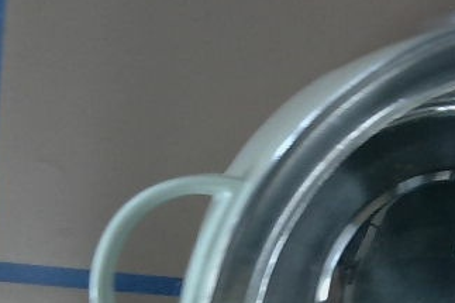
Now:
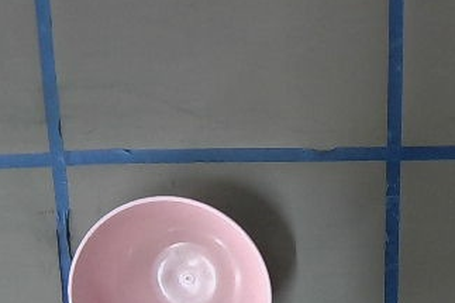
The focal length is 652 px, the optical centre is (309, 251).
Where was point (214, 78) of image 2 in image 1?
out of view
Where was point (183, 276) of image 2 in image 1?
out of view
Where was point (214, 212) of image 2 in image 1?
out of view
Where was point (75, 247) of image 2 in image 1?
out of view
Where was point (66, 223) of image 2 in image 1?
out of view
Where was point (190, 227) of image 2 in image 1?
out of view
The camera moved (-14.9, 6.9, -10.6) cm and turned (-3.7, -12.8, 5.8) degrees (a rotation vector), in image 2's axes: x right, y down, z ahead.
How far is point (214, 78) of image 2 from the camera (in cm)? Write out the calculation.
Same point in image 1: out of view, so can't triangulate
Depth ≈ 45.2 cm
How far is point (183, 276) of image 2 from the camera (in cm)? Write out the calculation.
Same point in image 1: out of view, so can't triangulate
Depth ≈ 47.4 cm
